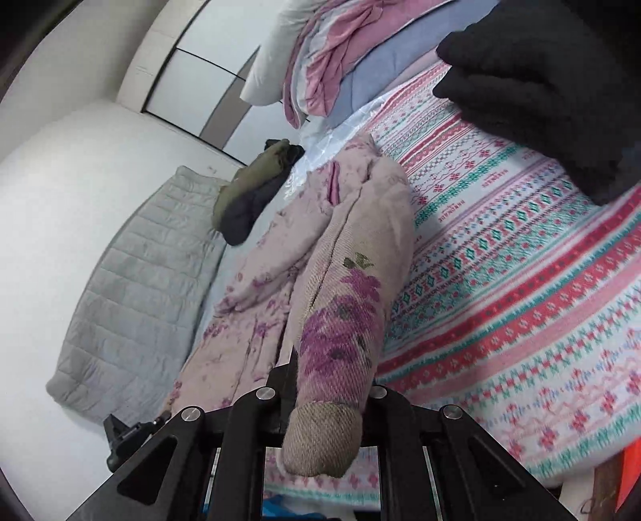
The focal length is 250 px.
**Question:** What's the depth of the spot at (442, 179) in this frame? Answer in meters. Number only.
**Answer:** 0.29

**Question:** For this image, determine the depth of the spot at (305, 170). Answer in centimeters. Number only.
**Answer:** 83

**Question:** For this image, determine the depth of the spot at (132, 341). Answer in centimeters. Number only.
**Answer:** 76

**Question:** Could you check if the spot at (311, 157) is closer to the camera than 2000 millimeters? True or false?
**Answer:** true

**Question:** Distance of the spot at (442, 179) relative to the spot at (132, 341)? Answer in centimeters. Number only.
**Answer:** 112

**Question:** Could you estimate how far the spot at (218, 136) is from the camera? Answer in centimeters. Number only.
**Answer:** 197

